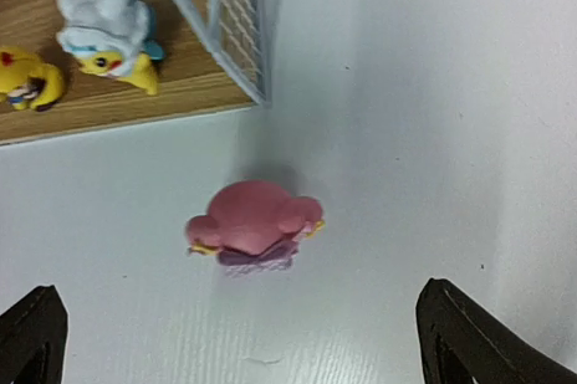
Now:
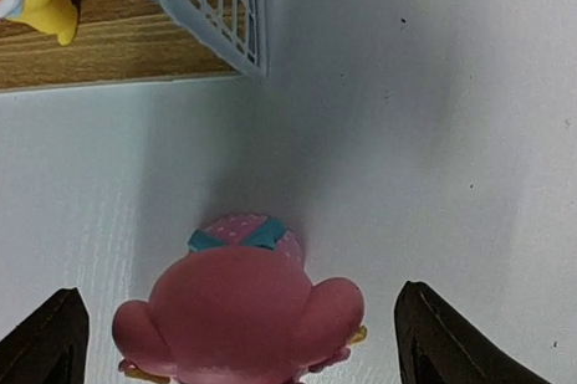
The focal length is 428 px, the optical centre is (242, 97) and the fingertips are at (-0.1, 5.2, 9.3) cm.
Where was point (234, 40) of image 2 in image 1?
[251, 85]
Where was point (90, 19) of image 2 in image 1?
[166, 80]
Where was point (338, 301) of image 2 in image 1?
[308, 200]
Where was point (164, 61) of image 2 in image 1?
[211, 100]
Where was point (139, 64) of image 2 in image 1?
[197, 103]
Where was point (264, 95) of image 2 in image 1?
[270, 116]
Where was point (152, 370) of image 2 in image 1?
[208, 242]
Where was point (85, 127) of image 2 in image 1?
[163, 144]
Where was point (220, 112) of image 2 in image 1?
[245, 129]
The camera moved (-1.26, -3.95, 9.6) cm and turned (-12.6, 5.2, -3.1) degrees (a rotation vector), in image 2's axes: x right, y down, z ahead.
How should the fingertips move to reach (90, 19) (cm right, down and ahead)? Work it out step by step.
Match in image 1: (166, 80)
Lens distortion: too large to triangulate
Estimated depth ≈ 13.5 cm
Right of the camera ≈ -5.1 cm
Down from the camera ≈ -2.6 cm
From the fingertips = (right, down, depth) − fingertips = (-5.1, -2.6, 13.5) − (-0.1, 5.2, 9.3) = (-5.0, -7.8, 4.2) cm
Between the fingers? no
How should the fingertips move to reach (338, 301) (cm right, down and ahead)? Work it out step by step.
Match in image 1: (308, 200)
Lens distortion: too large to triangulate
Estimated depth ≈ 8.3 cm
Right of the camera ≈ 2.1 cm
Down from the camera ≈ 4.4 cm
From the fingertips = (right, down, depth) − fingertips = (2.1, 4.4, 8.3) − (-0.1, 5.2, 9.3) = (2.2, -0.8, -1.0) cm
Between the fingers? maybe
